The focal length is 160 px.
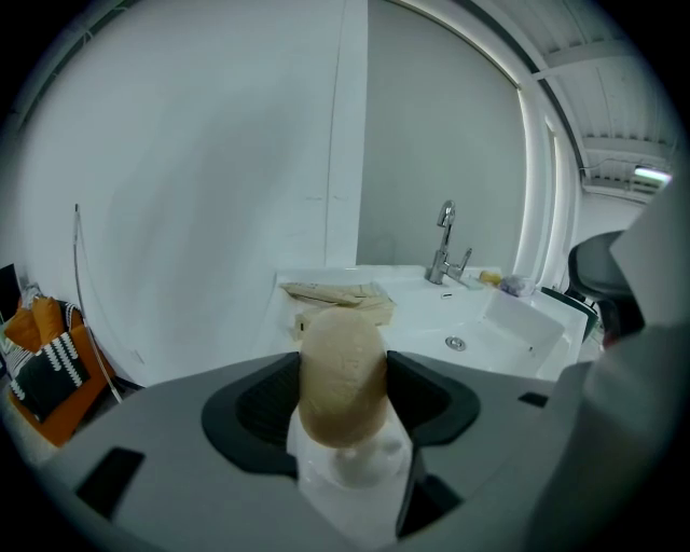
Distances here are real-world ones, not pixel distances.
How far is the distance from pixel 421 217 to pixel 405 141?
13.69 inches

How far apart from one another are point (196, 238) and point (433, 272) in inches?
28.75

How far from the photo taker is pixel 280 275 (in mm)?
429

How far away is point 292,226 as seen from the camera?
1.368 feet

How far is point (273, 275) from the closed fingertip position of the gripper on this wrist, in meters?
0.398

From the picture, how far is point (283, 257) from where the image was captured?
435 mm

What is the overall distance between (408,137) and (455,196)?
15.15 inches

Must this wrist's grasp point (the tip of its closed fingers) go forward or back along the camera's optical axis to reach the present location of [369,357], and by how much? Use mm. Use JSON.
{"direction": "back", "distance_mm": 26}

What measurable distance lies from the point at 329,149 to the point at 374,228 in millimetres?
368

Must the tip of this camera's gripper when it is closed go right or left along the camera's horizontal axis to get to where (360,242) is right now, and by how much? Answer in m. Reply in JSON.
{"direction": "right", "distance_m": 0.063}

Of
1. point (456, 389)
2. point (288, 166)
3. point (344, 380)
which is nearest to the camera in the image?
point (456, 389)

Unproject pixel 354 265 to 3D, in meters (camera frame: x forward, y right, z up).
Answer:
(0.491, 0.031, 0.026)

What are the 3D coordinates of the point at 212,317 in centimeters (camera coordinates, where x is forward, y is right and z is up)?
(43.9, -43.0, -14.3)

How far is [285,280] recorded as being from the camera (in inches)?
16.38

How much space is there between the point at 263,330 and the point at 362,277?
0.314m

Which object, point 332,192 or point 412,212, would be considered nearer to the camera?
point 332,192

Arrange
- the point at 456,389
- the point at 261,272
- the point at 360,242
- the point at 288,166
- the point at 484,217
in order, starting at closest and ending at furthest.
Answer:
the point at 456,389 < the point at 288,166 < the point at 261,272 < the point at 360,242 < the point at 484,217

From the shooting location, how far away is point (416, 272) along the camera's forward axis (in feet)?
1.723

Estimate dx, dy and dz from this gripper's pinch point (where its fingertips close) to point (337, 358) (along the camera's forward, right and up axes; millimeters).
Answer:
(-29, -11, 8)

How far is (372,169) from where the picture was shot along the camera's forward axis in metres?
0.583

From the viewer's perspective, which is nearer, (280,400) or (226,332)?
(280,400)

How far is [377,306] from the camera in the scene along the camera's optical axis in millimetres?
349

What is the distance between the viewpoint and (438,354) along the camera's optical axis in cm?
38.3

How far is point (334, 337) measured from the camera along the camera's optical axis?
0.286ft

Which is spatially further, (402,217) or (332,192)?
(402,217)

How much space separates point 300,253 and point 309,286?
0.118 meters

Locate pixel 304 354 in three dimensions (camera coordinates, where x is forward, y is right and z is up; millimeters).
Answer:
(88, -23, -47)
